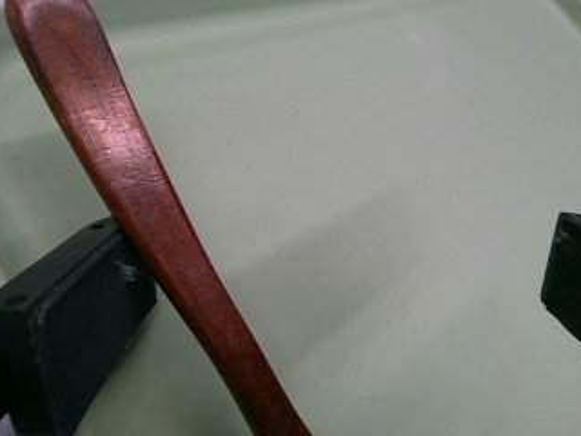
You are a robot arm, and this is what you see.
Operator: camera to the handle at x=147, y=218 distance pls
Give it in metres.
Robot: Roughly 0.068 m.
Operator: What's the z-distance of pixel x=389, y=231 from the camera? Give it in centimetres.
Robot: Roughly 13.6 cm.
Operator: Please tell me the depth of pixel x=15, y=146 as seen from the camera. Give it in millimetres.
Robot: Roughly 102 mm.
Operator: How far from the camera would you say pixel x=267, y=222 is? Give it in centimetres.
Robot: Roughly 12.0 cm.
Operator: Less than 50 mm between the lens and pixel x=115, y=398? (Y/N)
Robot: N.
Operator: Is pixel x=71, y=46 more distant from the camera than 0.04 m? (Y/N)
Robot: Y.
